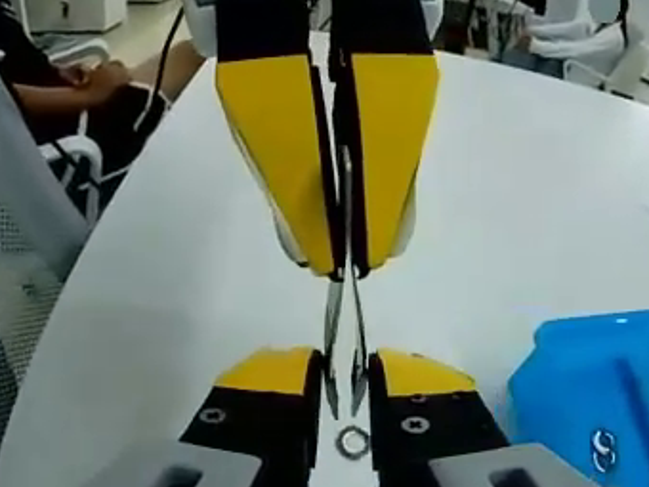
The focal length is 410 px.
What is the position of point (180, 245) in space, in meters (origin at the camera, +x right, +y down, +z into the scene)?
(-0.100, 0.004, 0.268)

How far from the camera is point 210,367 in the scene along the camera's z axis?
0.688 feet

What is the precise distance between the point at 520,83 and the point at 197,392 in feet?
2.34

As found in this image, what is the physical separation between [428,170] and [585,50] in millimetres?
1968

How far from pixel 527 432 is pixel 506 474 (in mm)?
169

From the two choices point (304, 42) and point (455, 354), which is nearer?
point (304, 42)

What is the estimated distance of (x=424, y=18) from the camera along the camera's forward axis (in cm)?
8.5

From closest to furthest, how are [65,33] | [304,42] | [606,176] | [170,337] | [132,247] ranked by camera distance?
[304,42] < [170,337] < [132,247] < [606,176] < [65,33]

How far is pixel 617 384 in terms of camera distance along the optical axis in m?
0.21

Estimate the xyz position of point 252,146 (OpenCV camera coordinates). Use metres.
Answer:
(-0.015, -0.019, 0.079)

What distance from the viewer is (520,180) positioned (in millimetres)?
387

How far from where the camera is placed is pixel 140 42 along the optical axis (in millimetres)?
2476

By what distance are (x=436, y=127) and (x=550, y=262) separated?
0.731 feet

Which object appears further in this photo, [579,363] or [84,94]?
[84,94]

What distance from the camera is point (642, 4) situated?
2574mm

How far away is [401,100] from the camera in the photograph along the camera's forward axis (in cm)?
8.1

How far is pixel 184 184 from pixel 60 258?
0.391 feet

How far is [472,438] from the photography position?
6.9 cm

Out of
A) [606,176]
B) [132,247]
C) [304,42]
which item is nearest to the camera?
[304,42]

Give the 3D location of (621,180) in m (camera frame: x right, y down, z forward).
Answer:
(0.390, -0.066, 0.423)

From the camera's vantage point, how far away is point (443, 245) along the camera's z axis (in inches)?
11.93

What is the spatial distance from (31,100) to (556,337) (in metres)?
0.77
